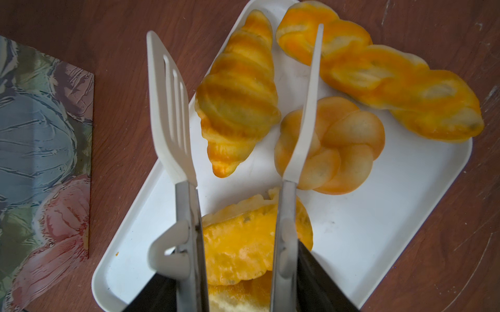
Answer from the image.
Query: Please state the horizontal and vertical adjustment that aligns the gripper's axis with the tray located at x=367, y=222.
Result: right by 14.0cm; down by 6.5cm
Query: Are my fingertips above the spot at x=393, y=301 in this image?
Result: yes
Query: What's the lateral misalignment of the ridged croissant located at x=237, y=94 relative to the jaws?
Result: left by 0.5cm
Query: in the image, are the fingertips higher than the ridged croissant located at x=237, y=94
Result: no
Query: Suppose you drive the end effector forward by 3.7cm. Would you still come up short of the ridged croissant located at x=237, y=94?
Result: yes
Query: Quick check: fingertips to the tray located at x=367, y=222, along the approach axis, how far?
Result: 8.2cm
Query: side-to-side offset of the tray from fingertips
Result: right by 14.0cm
